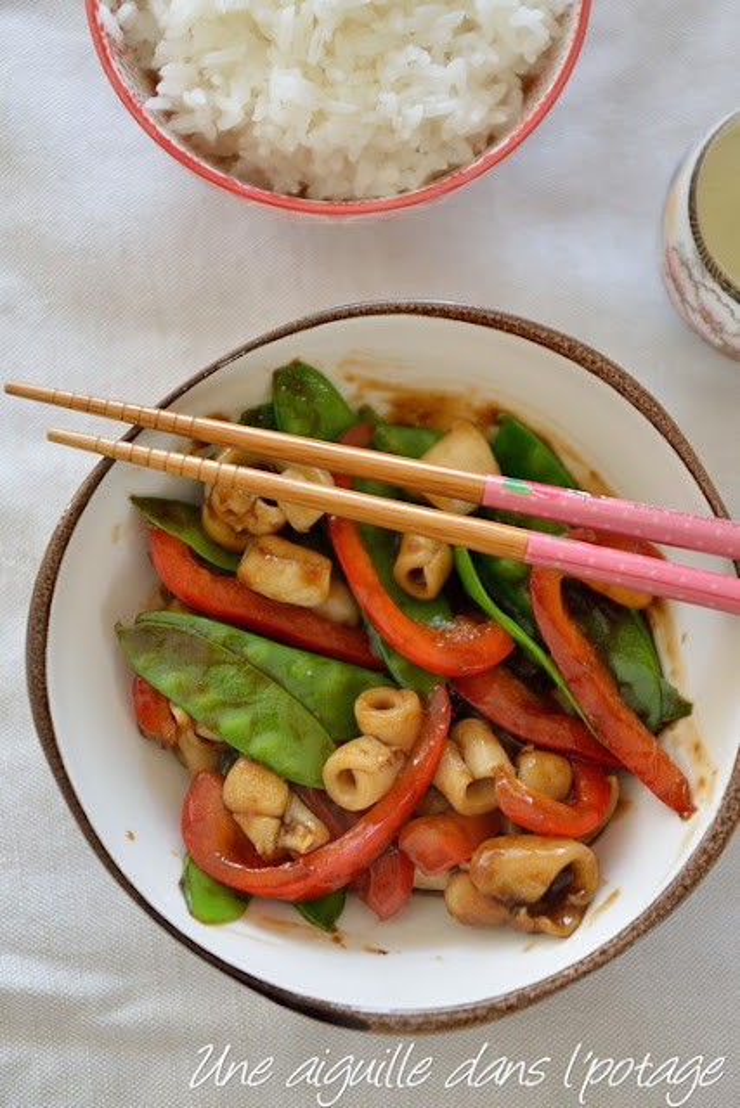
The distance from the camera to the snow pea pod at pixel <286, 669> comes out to 463 millimeters.
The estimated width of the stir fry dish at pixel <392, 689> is 176 millimeters.
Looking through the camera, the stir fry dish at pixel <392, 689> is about 466 millimeters away.
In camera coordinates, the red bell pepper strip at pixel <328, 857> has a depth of 456 millimeters.
